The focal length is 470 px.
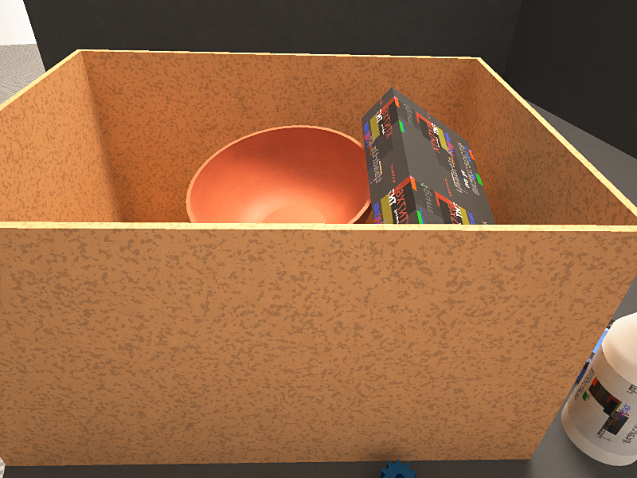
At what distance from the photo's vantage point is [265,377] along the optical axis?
29.6cm

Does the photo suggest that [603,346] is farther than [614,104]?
No

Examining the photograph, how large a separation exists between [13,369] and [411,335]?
0.241 meters

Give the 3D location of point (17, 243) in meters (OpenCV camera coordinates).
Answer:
(-0.146, 0.002, 0.228)

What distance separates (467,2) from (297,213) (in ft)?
2.483

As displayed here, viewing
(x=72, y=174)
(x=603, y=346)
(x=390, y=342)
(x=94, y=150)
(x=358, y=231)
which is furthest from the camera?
(x=94, y=150)

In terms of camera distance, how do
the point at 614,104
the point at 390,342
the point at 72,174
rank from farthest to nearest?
the point at 614,104, the point at 72,174, the point at 390,342

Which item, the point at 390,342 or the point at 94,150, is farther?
the point at 94,150

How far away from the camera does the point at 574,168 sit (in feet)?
0.986

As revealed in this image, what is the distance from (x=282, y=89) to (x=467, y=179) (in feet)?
0.739

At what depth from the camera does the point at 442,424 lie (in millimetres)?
333

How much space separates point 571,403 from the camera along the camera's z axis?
0.380m

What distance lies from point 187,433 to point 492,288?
23.1 centimetres

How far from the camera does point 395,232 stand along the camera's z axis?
9.05 inches

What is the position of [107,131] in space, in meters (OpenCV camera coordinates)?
(-0.228, -0.116, 0.505)

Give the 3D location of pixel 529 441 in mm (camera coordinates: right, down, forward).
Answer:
(158, 152, 351)

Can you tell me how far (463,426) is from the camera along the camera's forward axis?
33.6cm

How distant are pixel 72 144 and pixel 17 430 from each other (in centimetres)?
25.1

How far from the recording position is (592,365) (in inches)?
13.90

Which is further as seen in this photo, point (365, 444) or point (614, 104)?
point (614, 104)

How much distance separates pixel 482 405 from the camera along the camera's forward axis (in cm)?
32.1

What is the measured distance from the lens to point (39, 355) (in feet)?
0.910

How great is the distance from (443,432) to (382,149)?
0.210m
